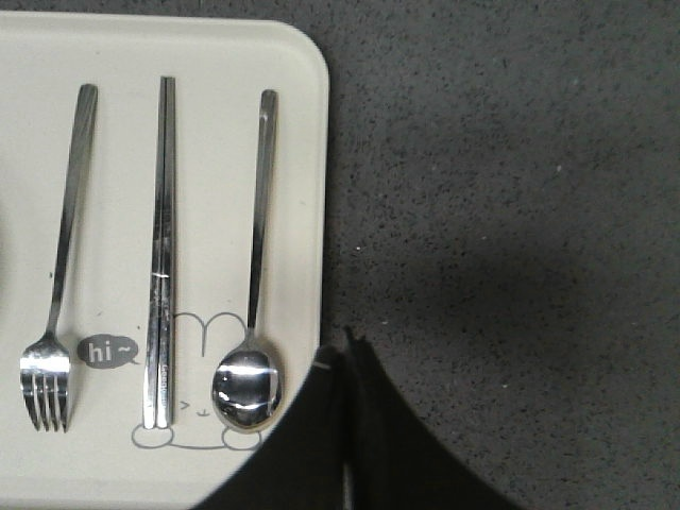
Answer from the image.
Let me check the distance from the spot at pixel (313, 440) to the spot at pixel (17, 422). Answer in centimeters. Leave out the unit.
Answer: 26.7
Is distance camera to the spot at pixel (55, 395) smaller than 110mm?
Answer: no
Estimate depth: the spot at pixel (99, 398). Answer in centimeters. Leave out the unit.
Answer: 27.9
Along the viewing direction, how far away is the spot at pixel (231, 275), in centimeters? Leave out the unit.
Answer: 28.7
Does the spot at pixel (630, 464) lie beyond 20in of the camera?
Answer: no
